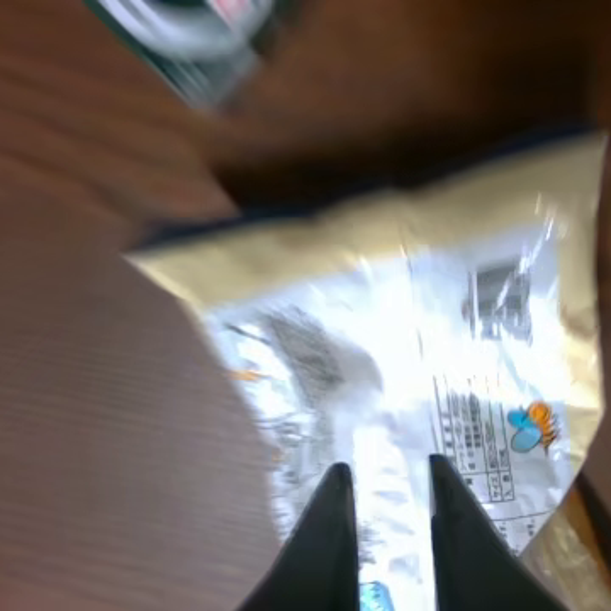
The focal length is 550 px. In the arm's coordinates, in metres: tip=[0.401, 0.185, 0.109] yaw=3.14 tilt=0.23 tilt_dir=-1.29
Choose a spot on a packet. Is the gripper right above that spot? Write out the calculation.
Packet: pixel (392, 313)
Where the gripper would land: (394, 344)
Gap right in the image: about -0.001 m
Gap up in the image: about 0.012 m
Image right, in the arm's axes = (cos(yaw), sin(yaw)) = (cos(3.14), sin(3.14)) = (-1.000, 0.002)
Image up, in the arm's axes = (-sin(yaw), cos(yaw)) = (-0.002, -1.000)
Move = gap right * image right + gap up * image up = -0.001 * (-1.000, 0.002) + 0.012 * (-0.002, -1.000) = (0.001, -0.012) m
Target = tip + move = (0.401, 0.185) + (0.001, -0.012) = (0.402, 0.173) m
Length of the move = sqrt(0.001^2 + (-0.012)^2) = 0.012 m
Lined up (within 0.02 m)? 0.012 < 0.02, so yes
